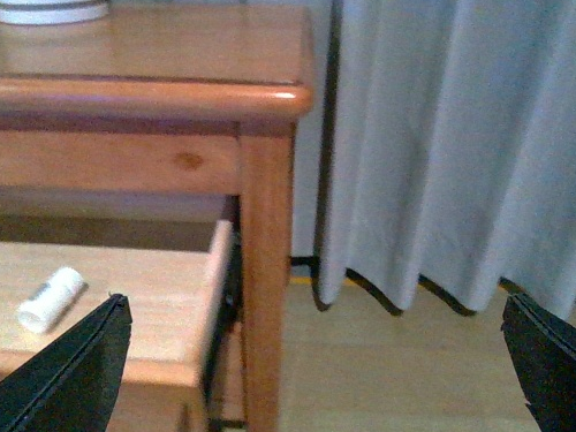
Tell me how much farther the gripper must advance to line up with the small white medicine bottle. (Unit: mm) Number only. 217
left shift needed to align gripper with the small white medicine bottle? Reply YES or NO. YES.
